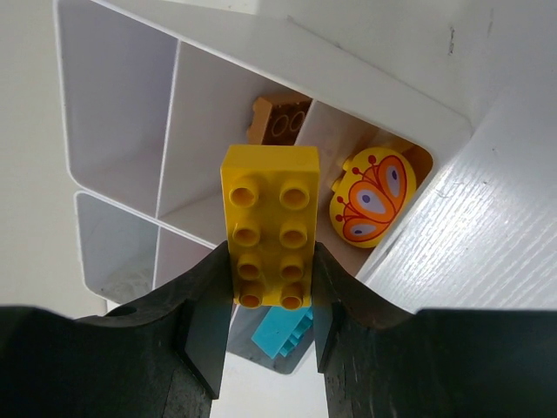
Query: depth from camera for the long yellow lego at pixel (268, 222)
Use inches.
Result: Around 4.7 in
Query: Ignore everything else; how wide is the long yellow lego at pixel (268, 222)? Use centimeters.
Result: Around 3.2 cm
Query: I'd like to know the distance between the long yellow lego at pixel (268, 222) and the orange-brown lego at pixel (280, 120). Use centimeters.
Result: Around 8.3 cm
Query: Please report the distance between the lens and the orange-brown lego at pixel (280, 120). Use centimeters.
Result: Around 18.4 cm
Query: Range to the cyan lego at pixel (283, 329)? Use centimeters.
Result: Around 20.6 cm
